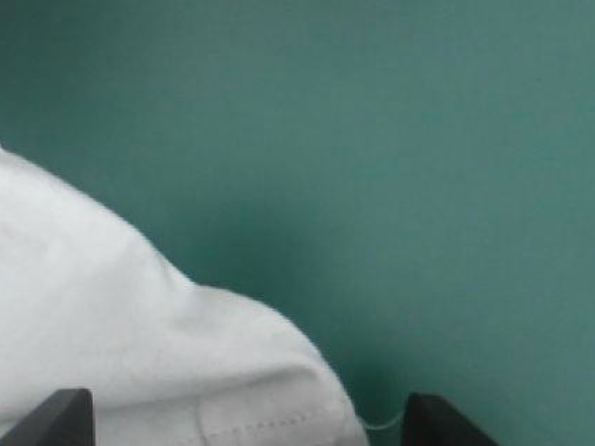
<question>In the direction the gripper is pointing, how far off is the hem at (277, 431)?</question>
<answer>14 mm</answer>
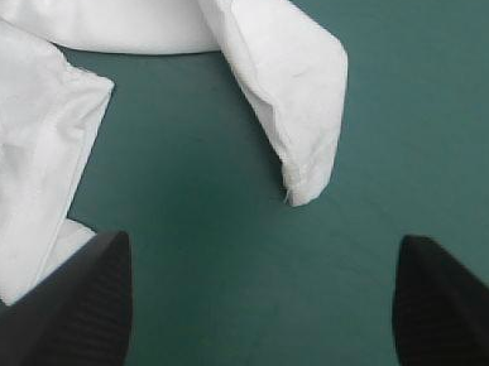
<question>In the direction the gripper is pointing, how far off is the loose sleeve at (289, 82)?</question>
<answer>197 mm</answer>
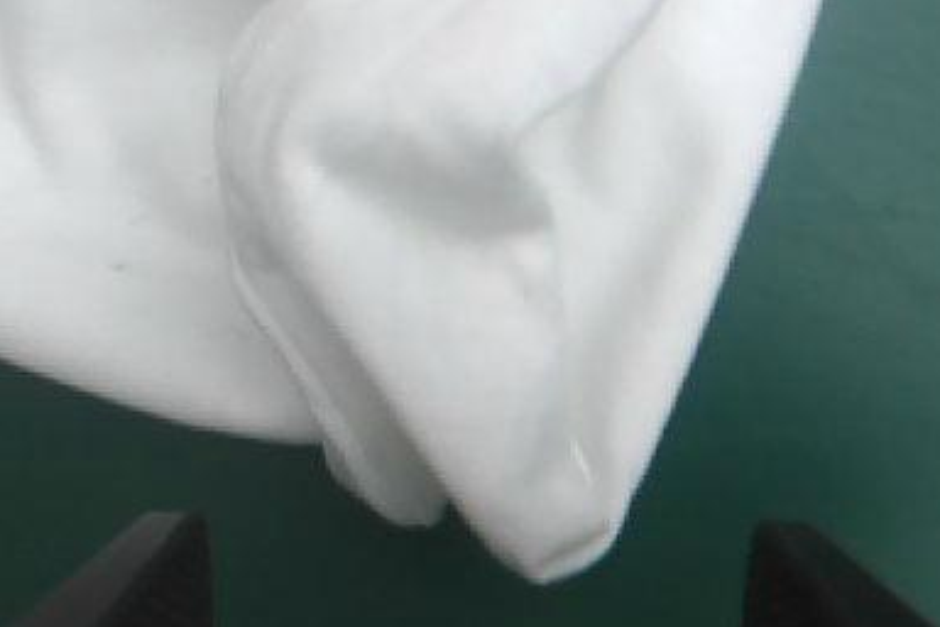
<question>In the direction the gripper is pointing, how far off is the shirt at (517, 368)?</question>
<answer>32 mm</answer>
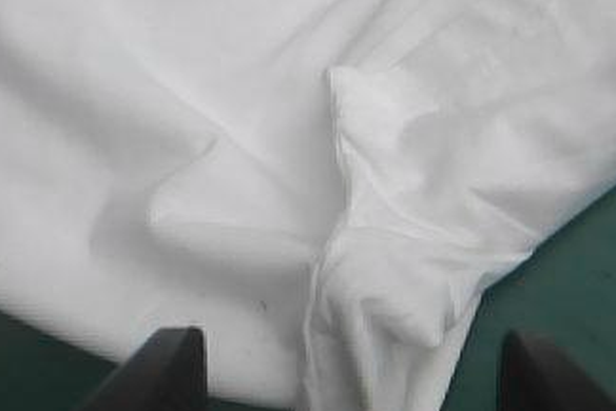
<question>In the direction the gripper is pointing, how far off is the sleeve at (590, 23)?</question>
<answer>210 mm</answer>
